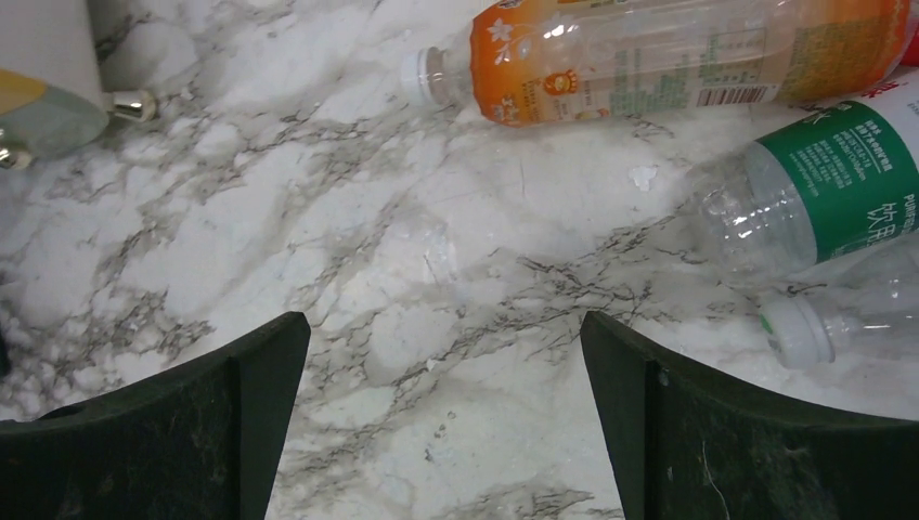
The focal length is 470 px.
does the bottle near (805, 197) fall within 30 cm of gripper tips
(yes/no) yes
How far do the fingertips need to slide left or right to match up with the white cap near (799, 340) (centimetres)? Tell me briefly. Measured left/right from the fingertips, the white cap near (799, 340) sits 15.8 cm to the right.
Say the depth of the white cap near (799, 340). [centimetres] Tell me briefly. The depth of the white cap near (799, 340) is 20.8 cm.
